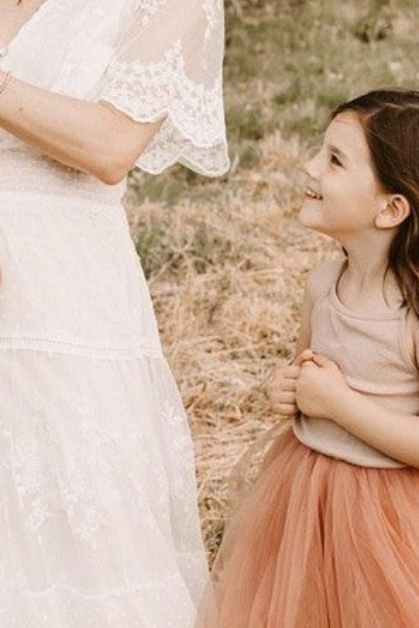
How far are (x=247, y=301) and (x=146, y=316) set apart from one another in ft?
8.78

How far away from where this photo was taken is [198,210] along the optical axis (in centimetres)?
628

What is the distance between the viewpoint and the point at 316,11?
10635 mm

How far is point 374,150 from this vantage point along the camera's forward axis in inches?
97.2

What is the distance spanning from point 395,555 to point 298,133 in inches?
206

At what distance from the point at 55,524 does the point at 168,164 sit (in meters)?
0.74

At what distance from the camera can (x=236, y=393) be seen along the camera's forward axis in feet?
15.5

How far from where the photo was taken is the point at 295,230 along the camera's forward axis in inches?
239

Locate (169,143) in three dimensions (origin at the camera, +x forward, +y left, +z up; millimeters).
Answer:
(2682, 76, 330)

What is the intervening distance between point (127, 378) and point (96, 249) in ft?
0.82

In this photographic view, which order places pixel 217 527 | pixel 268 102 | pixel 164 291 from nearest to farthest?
pixel 217 527
pixel 164 291
pixel 268 102

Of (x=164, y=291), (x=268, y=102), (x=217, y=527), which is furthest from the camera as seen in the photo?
(x=268, y=102)

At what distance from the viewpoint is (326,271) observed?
269 centimetres

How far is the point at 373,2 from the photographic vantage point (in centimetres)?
1092

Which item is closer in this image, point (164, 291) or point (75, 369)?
point (75, 369)

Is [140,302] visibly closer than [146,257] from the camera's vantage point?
Yes

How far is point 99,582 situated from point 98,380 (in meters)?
0.37

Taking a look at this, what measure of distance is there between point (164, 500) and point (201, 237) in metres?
3.36

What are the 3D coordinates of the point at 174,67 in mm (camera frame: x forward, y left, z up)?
(2426, 62, 432)

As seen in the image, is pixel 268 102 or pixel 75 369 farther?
pixel 268 102

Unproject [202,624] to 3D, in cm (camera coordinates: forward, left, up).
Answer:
(262, 1, -59)

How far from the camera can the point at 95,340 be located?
2.52 metres

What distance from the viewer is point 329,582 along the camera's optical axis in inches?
99.7
